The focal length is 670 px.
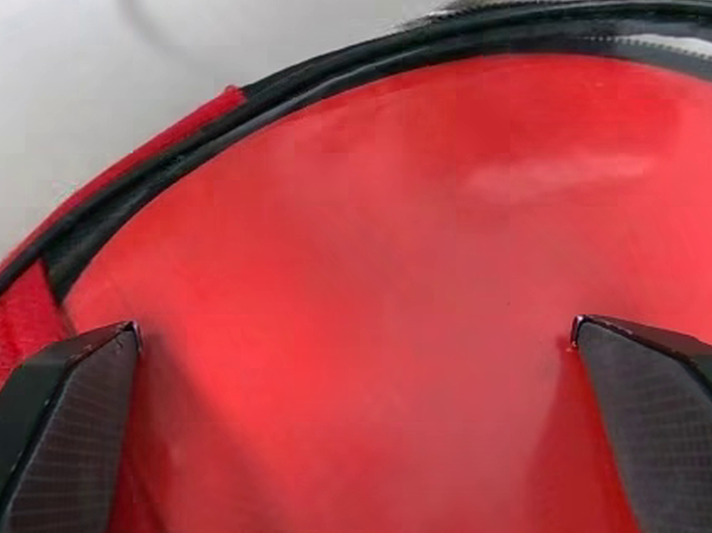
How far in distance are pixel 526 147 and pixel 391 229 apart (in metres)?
0.029

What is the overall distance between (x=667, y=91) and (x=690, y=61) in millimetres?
17

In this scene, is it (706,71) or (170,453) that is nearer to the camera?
(170,453)

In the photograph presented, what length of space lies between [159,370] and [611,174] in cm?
8.4

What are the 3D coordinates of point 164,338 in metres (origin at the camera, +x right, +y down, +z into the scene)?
(-0.030, 0.011, 0.101)

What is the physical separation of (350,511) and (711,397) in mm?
47

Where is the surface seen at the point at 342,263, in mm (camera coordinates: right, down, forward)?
(-3, 0, 109)

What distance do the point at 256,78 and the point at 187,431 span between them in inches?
3.26

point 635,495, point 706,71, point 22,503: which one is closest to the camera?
point 22,503

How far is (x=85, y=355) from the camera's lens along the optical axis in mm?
78

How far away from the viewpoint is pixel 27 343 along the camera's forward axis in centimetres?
9.6

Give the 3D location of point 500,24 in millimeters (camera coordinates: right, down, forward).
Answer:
(29, -50, 140)

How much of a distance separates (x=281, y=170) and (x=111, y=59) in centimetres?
5.9

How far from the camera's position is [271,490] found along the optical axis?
92 mm

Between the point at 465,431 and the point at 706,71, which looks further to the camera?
the point at 706,71

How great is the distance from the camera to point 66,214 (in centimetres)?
10.8

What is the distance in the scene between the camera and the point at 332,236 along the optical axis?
0.111 metres

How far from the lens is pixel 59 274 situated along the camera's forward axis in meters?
0.104

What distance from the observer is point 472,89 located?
4.88 inches

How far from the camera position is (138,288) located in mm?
105

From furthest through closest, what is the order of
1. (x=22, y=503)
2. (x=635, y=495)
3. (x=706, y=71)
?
1. (x=706, y=71)
2. (x=635, y=495)
3. (x=22, y=503)

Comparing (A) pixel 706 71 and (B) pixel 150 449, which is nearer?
(B) pixel 150 449

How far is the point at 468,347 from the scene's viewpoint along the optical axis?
0.105 metres
